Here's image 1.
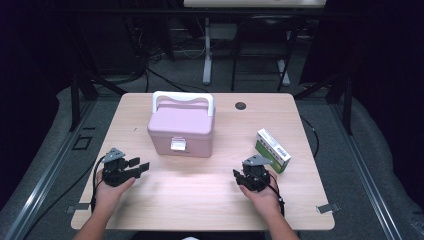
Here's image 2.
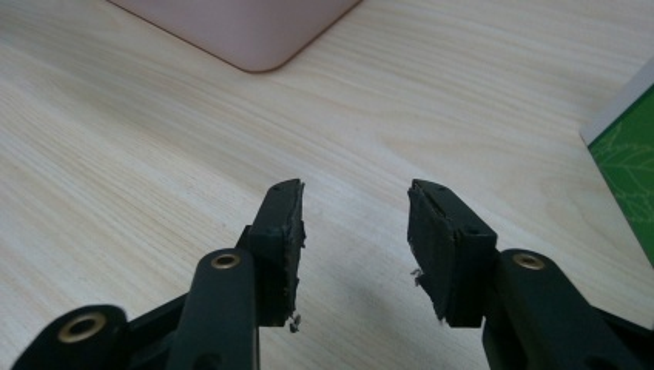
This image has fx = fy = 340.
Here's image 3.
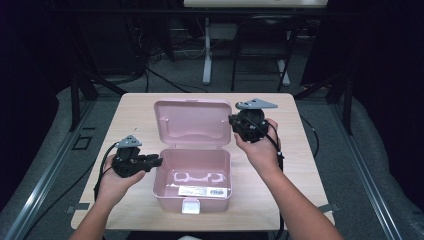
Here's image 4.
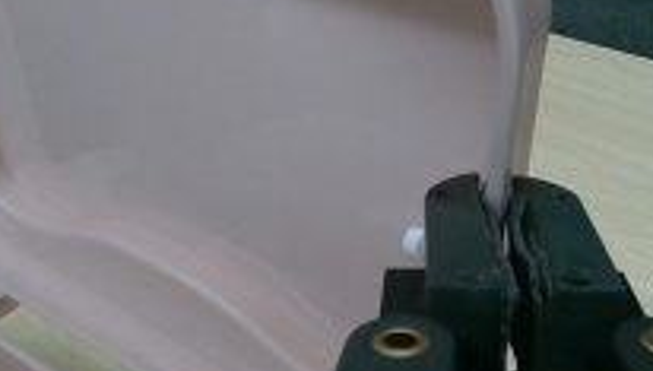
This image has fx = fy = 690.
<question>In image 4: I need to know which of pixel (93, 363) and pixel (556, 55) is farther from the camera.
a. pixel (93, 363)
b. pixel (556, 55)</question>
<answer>b.</answer>
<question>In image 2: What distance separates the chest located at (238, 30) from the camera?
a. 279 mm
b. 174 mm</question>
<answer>b.</answer>
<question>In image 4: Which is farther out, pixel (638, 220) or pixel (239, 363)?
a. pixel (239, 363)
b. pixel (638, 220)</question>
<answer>b.</answer>
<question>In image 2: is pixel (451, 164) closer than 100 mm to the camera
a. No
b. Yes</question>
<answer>a.</answer>
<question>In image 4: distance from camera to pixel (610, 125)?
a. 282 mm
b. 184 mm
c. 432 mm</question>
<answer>c.</answer>
